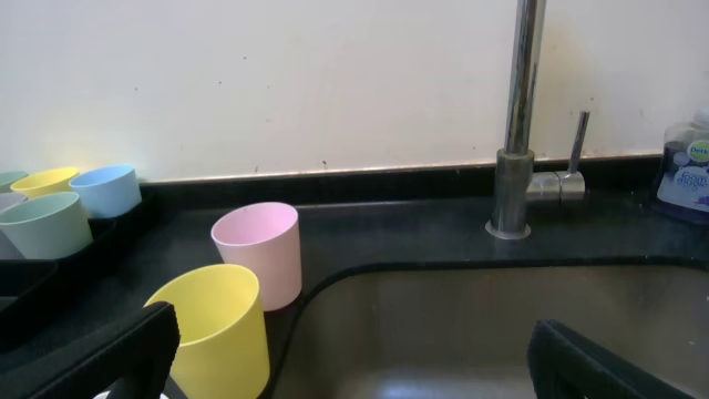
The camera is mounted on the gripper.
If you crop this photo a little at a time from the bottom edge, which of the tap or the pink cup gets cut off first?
the pink cup
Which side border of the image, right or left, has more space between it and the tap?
left
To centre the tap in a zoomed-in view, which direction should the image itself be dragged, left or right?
left
